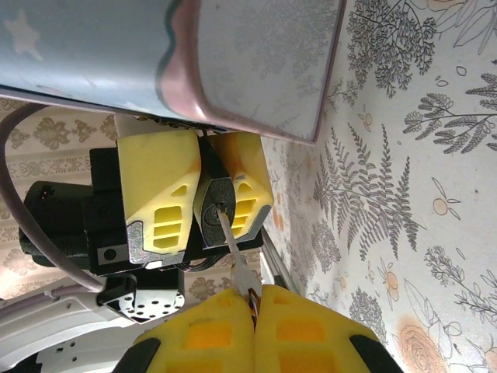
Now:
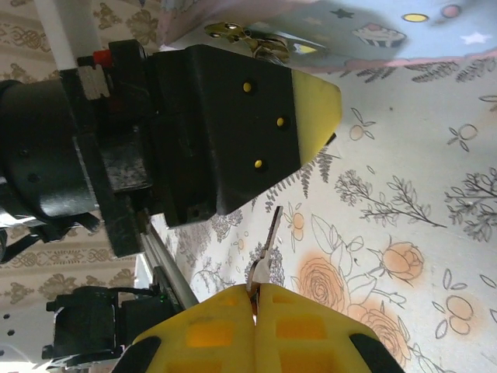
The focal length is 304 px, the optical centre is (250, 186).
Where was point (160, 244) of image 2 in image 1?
[276, 255]
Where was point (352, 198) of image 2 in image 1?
[444, 278]
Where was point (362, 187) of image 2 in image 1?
[453, 269]
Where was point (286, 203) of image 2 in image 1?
[378, 257]
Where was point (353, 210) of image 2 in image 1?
[446, 291]
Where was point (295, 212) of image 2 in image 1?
[388, 270]
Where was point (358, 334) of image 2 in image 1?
on the gripper
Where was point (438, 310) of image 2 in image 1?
out of view
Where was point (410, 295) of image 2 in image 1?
out of view
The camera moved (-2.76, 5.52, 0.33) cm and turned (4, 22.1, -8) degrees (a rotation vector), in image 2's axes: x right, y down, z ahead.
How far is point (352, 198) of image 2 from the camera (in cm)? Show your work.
Match in image 1: (444, 278)
Lens distortion: small
Without the rotation = (444, 278) rotated by (-4, -22.1, 8) degrees = (295, 303)
Shift in y = 303 − 198 = 105 px
Pixels from centre = 303 − 186 = 117 px
Depth = (focal length × move down − pixels from centre × move ahead) / shift = (304 × 5.52 − 117 × 0.33) / 105 = (1678.08 − 38.61) / 105 = 1639.47 / 105 = 15.6 cm
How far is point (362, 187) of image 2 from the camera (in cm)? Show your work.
Match in image 1: (453, 269)
Lens distortion: small
Without the rotation = (453, 269) rotated by (-4, -22.1, 8) degrees = (303, 295)
Shift in y = 295 − 187 = 108 px
Pixels from centre = 295 − 186 = 109 px
Depth = (focal length × move down − pixels from centre × move ahead) / shift = (304 × 5.52 − 109 × 0.33) / 108 = (1678.08 − 35.97) / 108 = 1642.11 / 108 = 15.2 cm
